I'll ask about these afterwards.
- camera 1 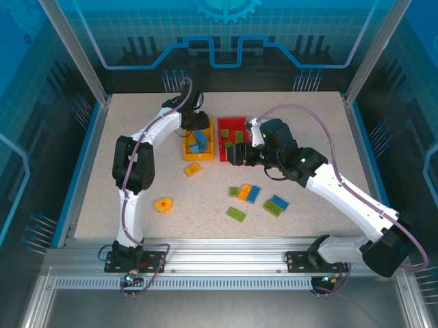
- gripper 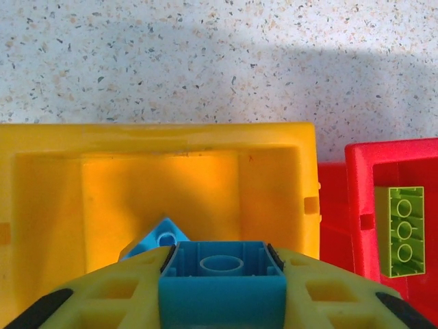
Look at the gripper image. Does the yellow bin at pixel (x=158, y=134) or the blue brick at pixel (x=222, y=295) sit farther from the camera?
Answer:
yellow bin
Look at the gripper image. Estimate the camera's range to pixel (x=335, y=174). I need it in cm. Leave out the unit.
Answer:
13.6
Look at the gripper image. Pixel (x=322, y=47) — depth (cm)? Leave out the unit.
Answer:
20.3
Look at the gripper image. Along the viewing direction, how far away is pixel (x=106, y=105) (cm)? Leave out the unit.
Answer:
16.5
